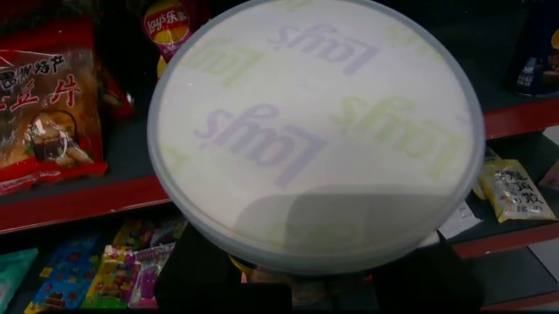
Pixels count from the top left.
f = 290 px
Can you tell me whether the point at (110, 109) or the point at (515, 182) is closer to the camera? point at (110, 109)
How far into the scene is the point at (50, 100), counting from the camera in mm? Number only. 402
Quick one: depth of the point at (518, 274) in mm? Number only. 995
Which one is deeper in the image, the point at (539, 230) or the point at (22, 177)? point at (539, 230)
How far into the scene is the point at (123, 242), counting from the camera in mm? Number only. 778
